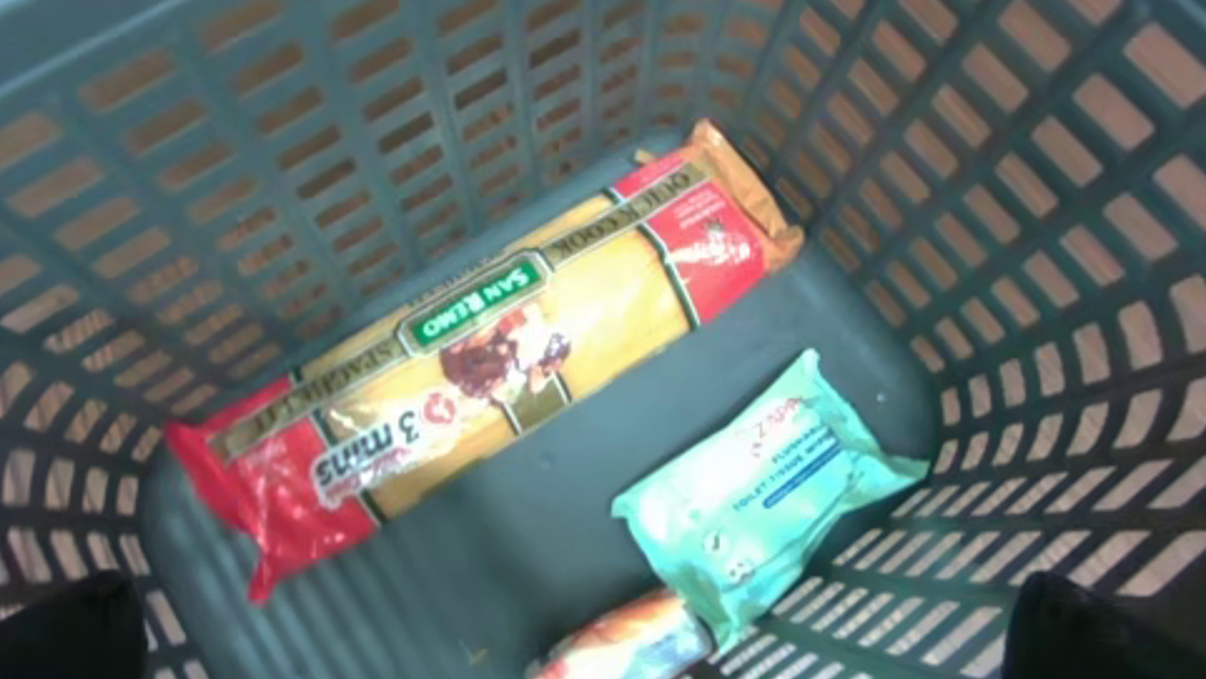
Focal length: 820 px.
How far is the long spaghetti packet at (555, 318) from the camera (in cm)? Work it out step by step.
True span ≈ 30.8 cm
Edge pixels: (216, 512), (770, 197)
Span in the image = √((770 - 216)² + (512 - 197)²) = 637 px
Distance = focal length · true span / span in the image = 820 · 30.8 / 637 = 39.6 cm
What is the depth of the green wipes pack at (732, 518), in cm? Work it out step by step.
True span ≈ 12.5 cm
Edge pixels: (663, 580), (853, 413)
Span in the image = √((853 - 663)² + (580 - 413)²) = 253 px
Distance = focal length · true span / span in the image = 820 · 12.5 / 253 = 40.5 cm
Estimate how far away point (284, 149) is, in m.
0.29
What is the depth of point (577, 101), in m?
0.39
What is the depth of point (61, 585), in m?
0.31
